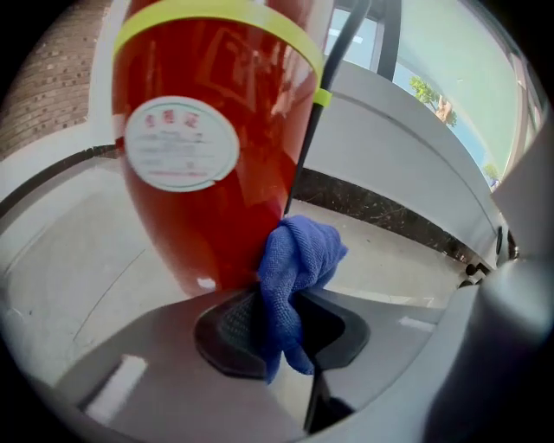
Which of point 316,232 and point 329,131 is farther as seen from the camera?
point 329,131

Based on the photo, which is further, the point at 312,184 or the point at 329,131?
the point at 312,184

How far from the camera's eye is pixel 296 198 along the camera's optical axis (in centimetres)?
37.0

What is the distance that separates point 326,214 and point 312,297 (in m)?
0.306

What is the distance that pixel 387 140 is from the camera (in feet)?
0.763

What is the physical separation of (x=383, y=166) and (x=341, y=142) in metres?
0.131

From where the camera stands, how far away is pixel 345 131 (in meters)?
0.252

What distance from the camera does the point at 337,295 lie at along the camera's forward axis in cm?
6.9

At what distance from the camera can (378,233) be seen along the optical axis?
0.330 m

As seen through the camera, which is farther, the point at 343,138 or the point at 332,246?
the point at 343,138

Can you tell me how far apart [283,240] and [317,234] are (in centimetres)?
2.8

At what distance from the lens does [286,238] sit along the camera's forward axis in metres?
0.092

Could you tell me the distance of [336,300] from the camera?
2.50 inches

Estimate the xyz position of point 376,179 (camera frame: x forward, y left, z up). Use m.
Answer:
(0.292, -0.274, 0.110)

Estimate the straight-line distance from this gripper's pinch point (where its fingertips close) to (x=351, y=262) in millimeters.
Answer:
178

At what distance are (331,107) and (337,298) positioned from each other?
1.170ft

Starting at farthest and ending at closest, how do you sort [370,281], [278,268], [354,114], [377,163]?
[377,163] → [354,114] → [370,281] → [278,268]

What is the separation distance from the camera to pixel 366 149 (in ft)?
0.855

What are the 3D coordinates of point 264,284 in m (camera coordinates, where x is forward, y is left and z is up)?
(0.081, 0.007, -0.043)

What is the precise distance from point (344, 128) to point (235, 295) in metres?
0.369

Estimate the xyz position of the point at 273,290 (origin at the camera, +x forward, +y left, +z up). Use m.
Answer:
(0.079, 0.001, -0.046)

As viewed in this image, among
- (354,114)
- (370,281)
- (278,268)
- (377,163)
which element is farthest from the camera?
(377,163)

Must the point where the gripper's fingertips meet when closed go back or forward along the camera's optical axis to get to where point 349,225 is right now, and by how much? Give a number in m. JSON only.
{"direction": "forward", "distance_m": 0.215}

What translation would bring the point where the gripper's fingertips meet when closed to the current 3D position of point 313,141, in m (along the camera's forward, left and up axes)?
(0.173, -0.085, 0.246)

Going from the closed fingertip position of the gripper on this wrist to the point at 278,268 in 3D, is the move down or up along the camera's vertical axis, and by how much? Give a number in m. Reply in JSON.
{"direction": "up", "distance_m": 0.021}

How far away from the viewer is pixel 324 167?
31.2cm
